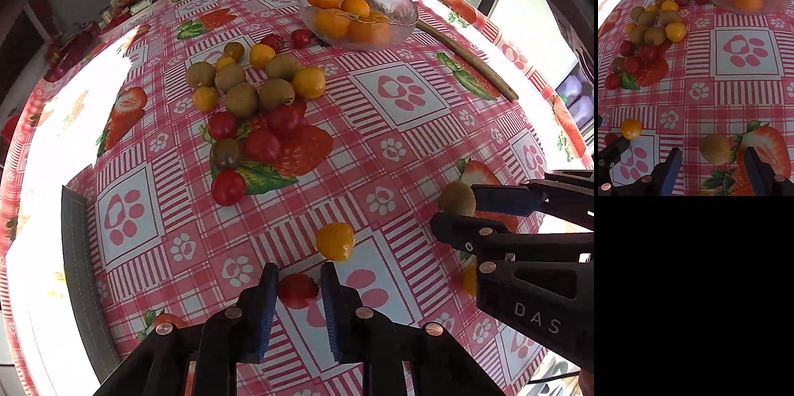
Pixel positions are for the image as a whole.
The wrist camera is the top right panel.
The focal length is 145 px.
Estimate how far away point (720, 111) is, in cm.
13.4
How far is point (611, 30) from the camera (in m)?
0.183
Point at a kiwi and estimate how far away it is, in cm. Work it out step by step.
Pixel: (715, 149)
Endpoints: (714, 133), (714, 165)
Apparent size = 165 - 133 = 32 px
Physical size ≈ 2.6 cm
Distance = focal length * physical size / apparent size = 145 * 2.6 / 32 = 11.8 cm
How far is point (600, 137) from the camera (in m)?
0.146
